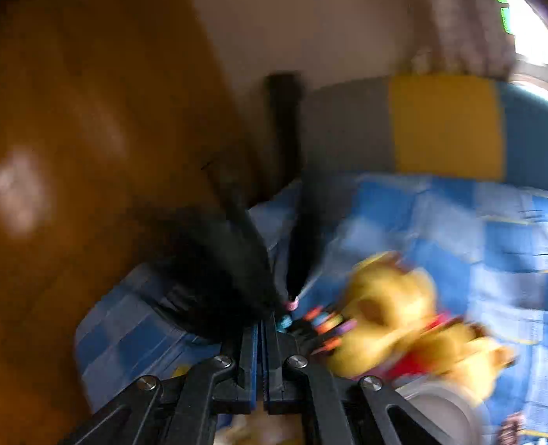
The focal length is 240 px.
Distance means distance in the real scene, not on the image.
As the crow flies, the spot at (364, 218) to the spot at (353, 111) is 451 mm.
As the crow flies, the spot at (239, 127) to the spot at (79, 350) is 1313 mm.
As the crow flies, the spot at (395, 119) to the spot at (245, 383) is 823 mm.
Measured from the camera, the spot at (353, 111) is 750 mm away.
The spot at (395, 119) has a depth from the camera of 661 mm.
The estimated depth of the spot at (79, 350) from the camera is 489 mm.
From the lens, the spot at (239, 127) is about 1301 mm away.
